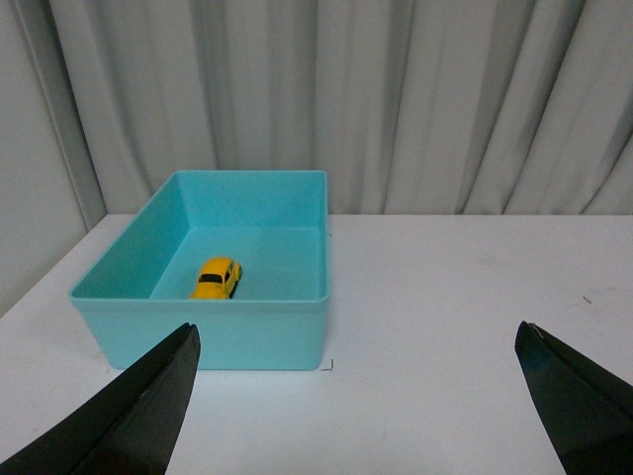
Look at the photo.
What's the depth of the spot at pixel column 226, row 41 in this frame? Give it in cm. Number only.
54.4
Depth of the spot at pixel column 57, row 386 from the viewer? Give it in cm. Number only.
38.9
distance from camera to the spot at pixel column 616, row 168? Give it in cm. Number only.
65.5
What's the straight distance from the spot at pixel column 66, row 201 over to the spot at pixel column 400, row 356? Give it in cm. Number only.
53.4
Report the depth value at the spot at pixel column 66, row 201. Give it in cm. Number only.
59.7
